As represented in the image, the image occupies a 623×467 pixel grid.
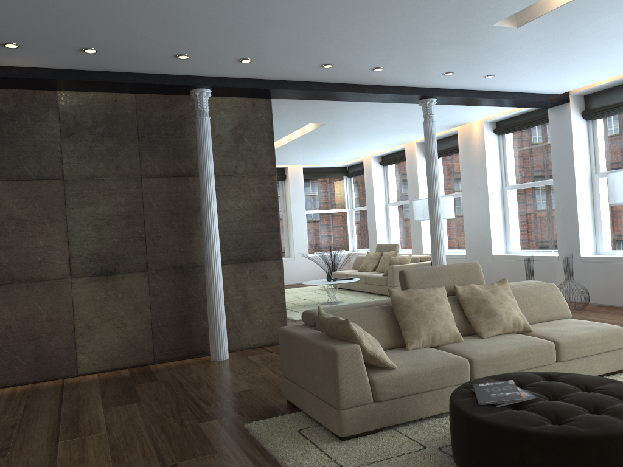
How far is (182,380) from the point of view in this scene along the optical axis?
5015mm

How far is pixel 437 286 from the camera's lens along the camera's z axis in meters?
4.39

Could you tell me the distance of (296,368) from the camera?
383cm

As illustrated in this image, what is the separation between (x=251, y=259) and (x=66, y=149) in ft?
7.43

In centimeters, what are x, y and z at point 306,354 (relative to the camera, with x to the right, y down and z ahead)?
(-3, 81, 363)

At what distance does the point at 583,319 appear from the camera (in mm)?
6570

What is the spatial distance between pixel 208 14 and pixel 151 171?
2187 mm

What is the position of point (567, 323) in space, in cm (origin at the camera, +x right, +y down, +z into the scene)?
(213, 74, 448)

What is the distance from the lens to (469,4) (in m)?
4.25

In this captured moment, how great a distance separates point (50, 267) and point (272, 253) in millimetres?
2343

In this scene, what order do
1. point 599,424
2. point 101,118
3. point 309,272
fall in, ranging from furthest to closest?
point 309,272 → point 101,118 → point 599,424

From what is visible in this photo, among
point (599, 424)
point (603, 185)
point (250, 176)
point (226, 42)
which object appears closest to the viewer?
point (599, 424)

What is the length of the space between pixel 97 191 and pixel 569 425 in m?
4.80

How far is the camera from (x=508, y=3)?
14.1 ft

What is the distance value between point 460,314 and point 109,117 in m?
4.02

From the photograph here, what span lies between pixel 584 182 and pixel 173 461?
6.95 meters

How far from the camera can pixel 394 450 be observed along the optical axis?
308 centimetres

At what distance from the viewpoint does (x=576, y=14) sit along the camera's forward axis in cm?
461

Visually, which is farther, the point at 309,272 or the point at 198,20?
the point at 309,272

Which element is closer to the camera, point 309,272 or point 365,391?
point 365,391

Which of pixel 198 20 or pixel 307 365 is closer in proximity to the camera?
pixel 307 365

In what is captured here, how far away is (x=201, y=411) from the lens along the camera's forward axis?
13.4 feet

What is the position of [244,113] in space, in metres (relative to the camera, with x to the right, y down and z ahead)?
(-0.78, -1.39, 6.23)
